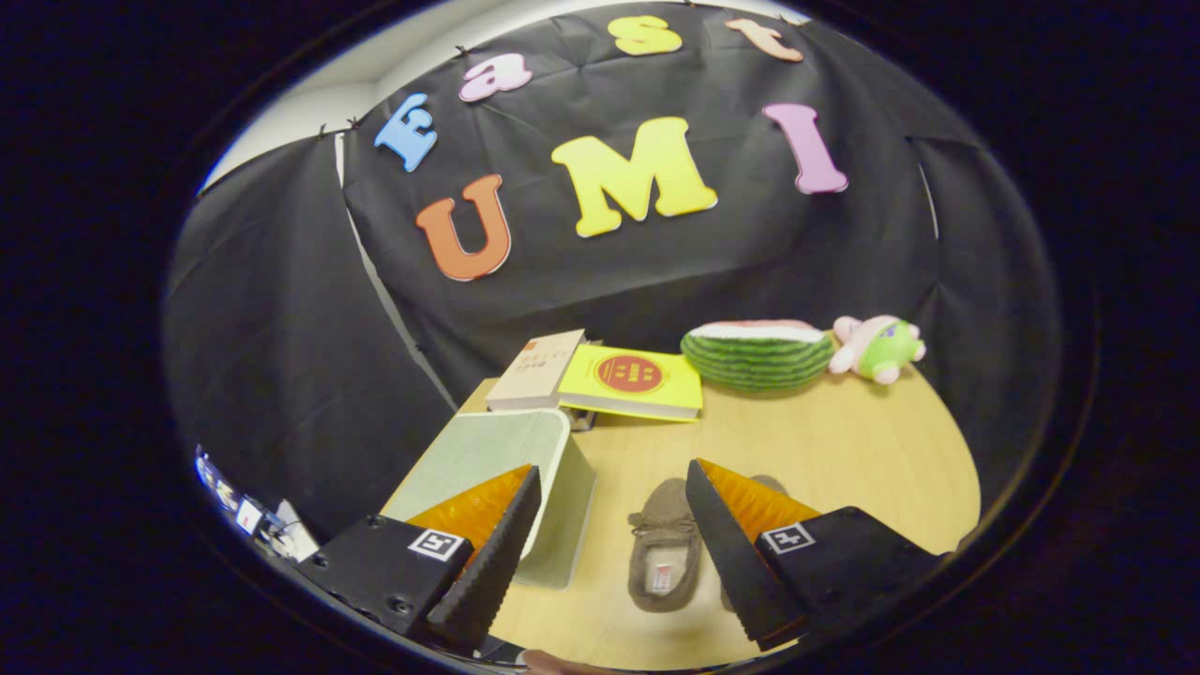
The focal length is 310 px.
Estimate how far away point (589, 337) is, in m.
0.861
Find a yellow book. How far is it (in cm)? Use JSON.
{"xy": [635, 382], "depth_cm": 58.7}
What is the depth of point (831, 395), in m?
0.478
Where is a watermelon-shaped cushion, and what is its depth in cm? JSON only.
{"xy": [747, 354], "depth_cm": 50.3}
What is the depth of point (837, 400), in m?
0.457
